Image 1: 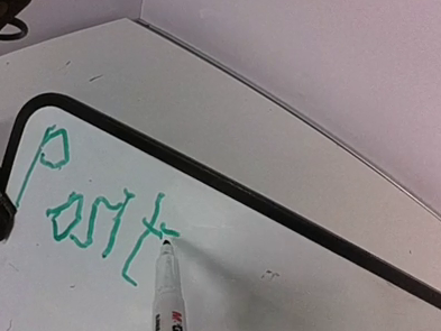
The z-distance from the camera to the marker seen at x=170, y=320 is 9.7 centimeters.
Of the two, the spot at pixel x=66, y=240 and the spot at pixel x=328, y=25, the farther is the spot at pixel x=328, y=25.
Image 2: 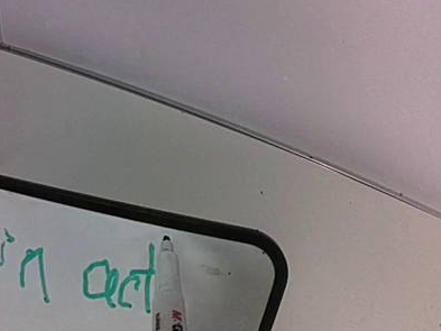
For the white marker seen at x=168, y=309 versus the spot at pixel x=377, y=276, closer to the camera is the white marker seen at x=168, y=309.
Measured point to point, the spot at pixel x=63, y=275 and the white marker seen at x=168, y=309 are 8.0 centimeters apart.
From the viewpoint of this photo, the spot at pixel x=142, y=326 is 15.9 centimeters away.
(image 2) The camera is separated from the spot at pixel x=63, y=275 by 15.6 centimeters.
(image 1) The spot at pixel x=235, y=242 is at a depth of 13.5 centimeters.
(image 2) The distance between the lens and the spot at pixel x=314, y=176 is 51.5 centimeters.
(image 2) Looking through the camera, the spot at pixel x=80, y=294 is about 15.7 centimeters away.
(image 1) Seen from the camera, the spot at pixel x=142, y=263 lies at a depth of 14.5 centimeters.
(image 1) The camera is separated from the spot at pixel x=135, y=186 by 14.2 centimeters.
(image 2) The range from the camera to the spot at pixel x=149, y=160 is 47.8 centimeters.
